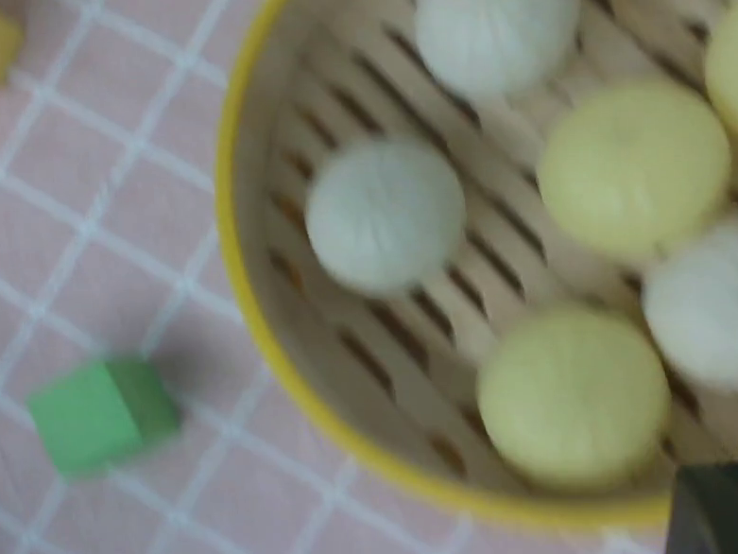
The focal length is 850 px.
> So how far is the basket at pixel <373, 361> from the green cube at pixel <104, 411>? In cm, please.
The basket at pixel <373, 361> and the green cube at pixel <104, 411> sit about 9.8 centimeters from each other.
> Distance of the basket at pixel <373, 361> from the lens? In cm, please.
From where the picture was taken, the basket at pixel <373, 361> is about 29.5 centimeters away.
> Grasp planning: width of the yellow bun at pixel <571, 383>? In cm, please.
To fit around the yellow bun at pixel <571, 383>, the fingers should spread 5.5 centimeters.
